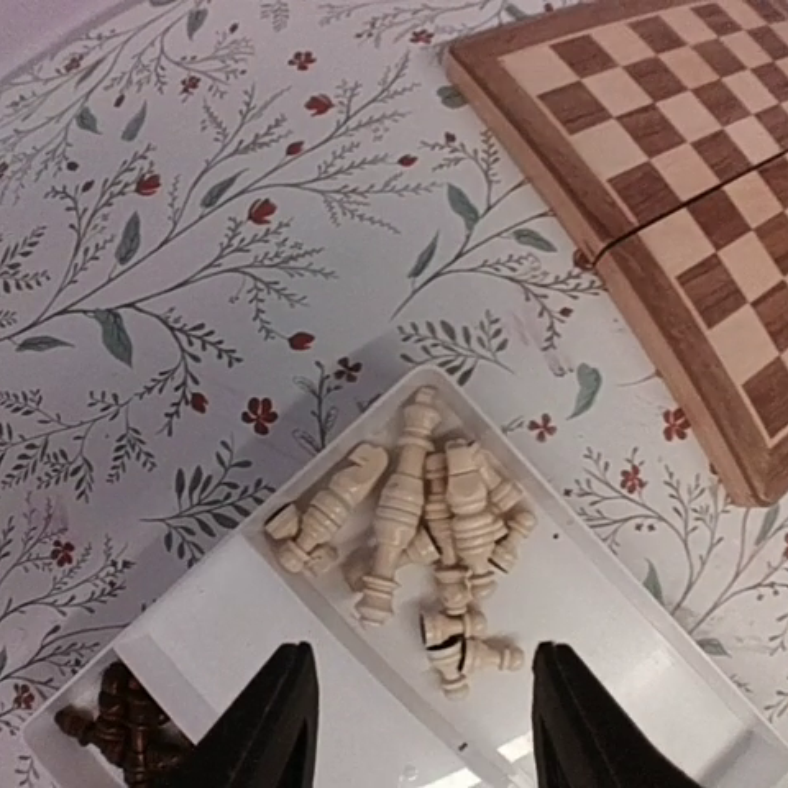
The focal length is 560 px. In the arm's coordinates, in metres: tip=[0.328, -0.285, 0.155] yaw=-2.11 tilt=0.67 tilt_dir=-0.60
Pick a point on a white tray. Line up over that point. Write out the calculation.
White tray: at (389, 729)
Spot straight below the gripper: (412, 579)
Offset right in the image ≈ -0.011 m
Offset up in the image ≈ -0.072 m
Image right, in the arm's axes = (cos(yaw), sin(yaw)) = (cos(-2.11), sin(-2.11)) = (-0.513, -0.858)
Image up, in the arm's axes = (-sin(yaw), cos(yaw)) = (0.858, -0.513)
Move = offset right · image right + offset up · image up = -0.011 · (-0.513, -0.858) + (-0.072) · (0.858, -0.513) = (-0.056, 0.046) m
New position = tip + move = (0.328, -0.285) + (-0.056, 0.046) = (0.272, -0.239) m
Distance to move = √((-0.056)² + 0.046²) = 0.072 m
Already lined up (within 0.02 m)? 0.072 ≥ 0.02, so no
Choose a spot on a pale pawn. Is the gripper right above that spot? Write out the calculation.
Pale pawn: at (401, 501)
Spot straight below the gripper: (412, 579)
Offset right in the image ≈ -0.005 m
Offset up in the image ≈ 0.034 m
Image right, in the arm's axes = (cos(yaw), sin(yaw)) = (cos(-2.11), sin(-2.11)) = (-0.513, -0.858)
Image up, in the arm's axes = (-sin(yaw), cos(yaw)) = (0.858, -0.513)
Move = offset right · image right + offset up · image up = -0.005 · (-0.513, -0.858) + 0.034 · (0.858, -0.513) = (0.032, -0.013) m
New position = tip + move = (0.328, -0.285) + (0.032, -0.013) = (0.360, -0.298) m
Distance to move = √(0.032² + (-0.013)²) = 0.035 m
Lined up (within 0.02 m)? 0.035 ≥ 0.02, so no
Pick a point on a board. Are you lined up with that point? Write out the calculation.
Board: at (762, 225)
Spot straight below the gripper: (412, 579)
Offset right in the image ≈ 0.183 m
Offset up in the image ≈ 0.166 m
Image right, in the arm's axes = (cos(yaw), sin(yaw)) = (cos(-2.11), sin(-2.11)) = (-0.513, -0.858)
Image up, in the arm's axes = (-sin(yaw), cos(yaw)) = (0.858, -0.513)
Move = offset right · image right + offset up · image up = 0.183 · (-0.513, -0.858) + 0.166 · (0.858, -0.513) = (0.049, -0.242) m
New position = tip + move = (0.328, -0.285) + (0.049, -0.242) = (0.377, -0.527) m
Distance to move = √(0.049² + (-0.242)²) = 0.247 m
Lined up (within 0.02 m)? 0.247 ≥ 0.02, so no
